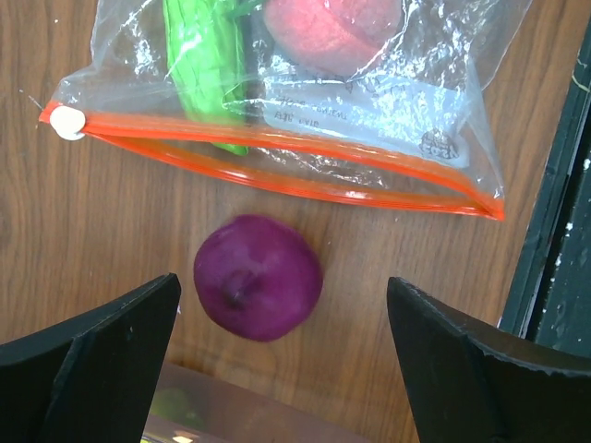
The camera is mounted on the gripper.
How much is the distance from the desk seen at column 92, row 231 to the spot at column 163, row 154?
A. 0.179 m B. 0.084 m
B
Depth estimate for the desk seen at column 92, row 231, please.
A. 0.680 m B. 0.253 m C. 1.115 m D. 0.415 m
B
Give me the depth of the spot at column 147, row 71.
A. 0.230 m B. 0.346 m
A
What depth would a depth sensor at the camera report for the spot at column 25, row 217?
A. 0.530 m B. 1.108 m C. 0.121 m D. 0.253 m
D
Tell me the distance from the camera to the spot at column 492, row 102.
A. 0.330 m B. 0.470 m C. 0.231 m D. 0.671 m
C
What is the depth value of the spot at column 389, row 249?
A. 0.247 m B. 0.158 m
A
